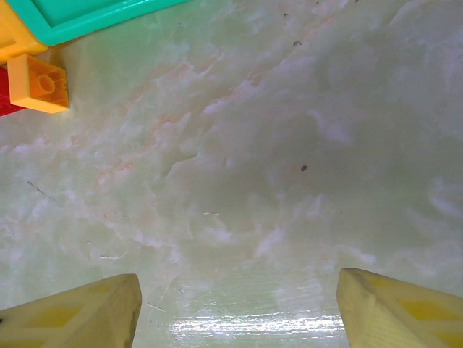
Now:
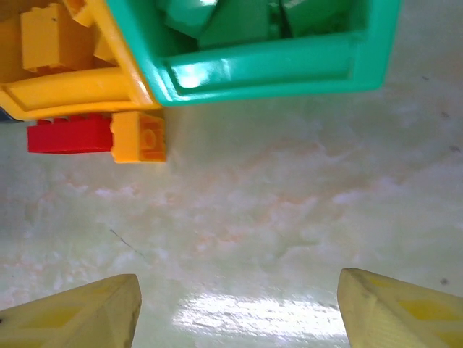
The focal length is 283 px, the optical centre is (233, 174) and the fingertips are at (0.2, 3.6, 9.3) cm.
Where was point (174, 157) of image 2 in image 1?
[75, 103]
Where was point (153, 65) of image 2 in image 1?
out of view
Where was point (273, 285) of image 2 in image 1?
[162, 204]
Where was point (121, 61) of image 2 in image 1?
out of view
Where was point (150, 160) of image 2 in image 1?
[55, 108]
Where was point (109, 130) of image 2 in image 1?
[8, 80]
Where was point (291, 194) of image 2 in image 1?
[170, 114]
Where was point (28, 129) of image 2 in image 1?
out of view
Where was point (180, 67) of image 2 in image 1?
out of view
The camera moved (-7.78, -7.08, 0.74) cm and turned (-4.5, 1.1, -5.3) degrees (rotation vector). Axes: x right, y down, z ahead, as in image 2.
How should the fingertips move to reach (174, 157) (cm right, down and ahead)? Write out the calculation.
Same point in image 1: (75, 103)
Lens distortion: small
With the camera's turn undone = (75, 103) rotated by (4.5, -1.1, 5.3) degrees = (72, 63)
Shift in x = 72 - 174 = -102 px
Pixels from centre = 72 - 233 = -161 px
Depth = (focal length * move right - pixels from centre * move ahead) / shift = (283 * (-7.78) - (-161) * 0.74) / (-102) = (-2201.74 - (-119.14)) / (-102) = -2082.6 / (-102) = 20.4 cm
Right of the camera = (x - centre x) * depth / focal length = (174 - 233) * 20.4 / 283 = -4.3 cm
Down from the camera = (y - centre y) * depth / focal length = (157 - 174) * 20.4 / 283 = -1.2 cm
Offset = (right, down, depth) - fingertips = (-4.3, -1.2, 20.4) - (0.2, 3.6, 9.3) = (-4.5, -4.8, 11.1) cm
Would closing now pinch that exact spot? no
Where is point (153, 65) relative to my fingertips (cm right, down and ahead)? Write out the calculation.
Same point in image 1: out of view, so can't triangulate
Estimated depth ≈ 14.5 cm
Right of the camera = (x - centre x) * depth / focal length = (153 - 233) * 14.5 / 283 = -4.1 cm
Down from the camera = (y - centre y) * depth / focal length = (65 - 174) * 14.5 / 283 = -5.6 cm
Offset = (right, down, depth) - fingertips = (-4.1, -5.6, 14.5) - (0.2, 3.6, 9.3) = (-4.3, -9.2, 5.2) cm
Would closing now pinch that exact spot? no
